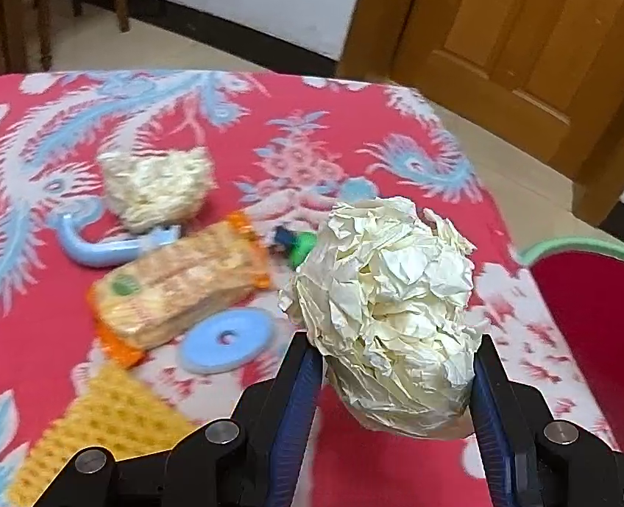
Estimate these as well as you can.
Query: Guess how far point 406,15 is from the lens.
(A) 0.83 m (B) 1.38 m (C) 2.31 m
Result: B
Query: Could you check if point 20,178 is closer to the camera than 0.1 m?
(A) No (B) Yes
Result: A
Query: depth of point 84,229
(A) 0.09 m (B) 0.25 m (C) 0.13 m (D) 0.18 m
Result: B
Query: How far from point 357,6 is point 406,15?
(A) 1.08 m (B) 0.54 m (C) 0.27 m (D) 2.17 m
Result: C
Query: Give me the depth of point 485,56.
(A) 4.57 m (B) 8.40 m (C) 1.35 m (D) 2.48 m
Result: C
Query: Work out how far point 319,13 is from the camera's viewpoint.
(A) 0.77 m (B) 1.30 m
Result: B
Query: Which one is deeper in the image, point 357,6 or point 193,277?
(A) point 193,277 (B) point 357,6
Result: B
